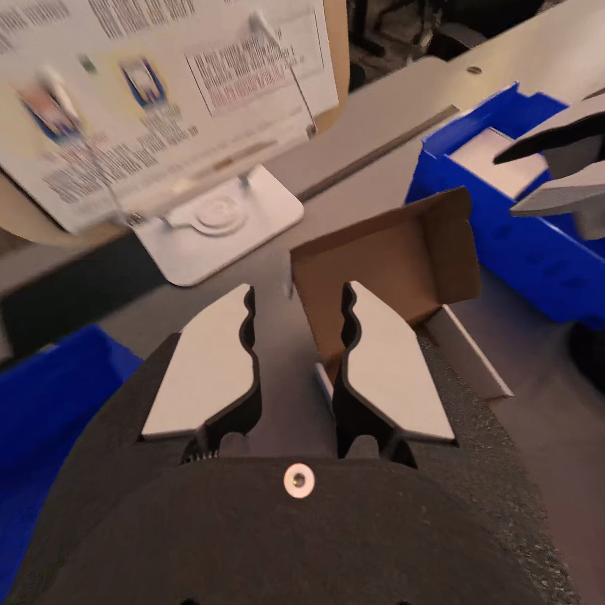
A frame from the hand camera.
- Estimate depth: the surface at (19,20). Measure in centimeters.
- It's roughly 14.3 centimeters from the lens.
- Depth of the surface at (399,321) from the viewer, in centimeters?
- Close to 10.0 centimeters.
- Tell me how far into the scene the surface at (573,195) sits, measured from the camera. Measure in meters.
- That's 0.159 meters.
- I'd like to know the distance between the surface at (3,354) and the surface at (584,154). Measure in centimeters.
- It's about 61.1 centimeters.
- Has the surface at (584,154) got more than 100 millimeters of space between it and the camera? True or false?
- True
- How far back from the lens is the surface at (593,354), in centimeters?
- Roughly 29.4 centimeters from the viewpoint.
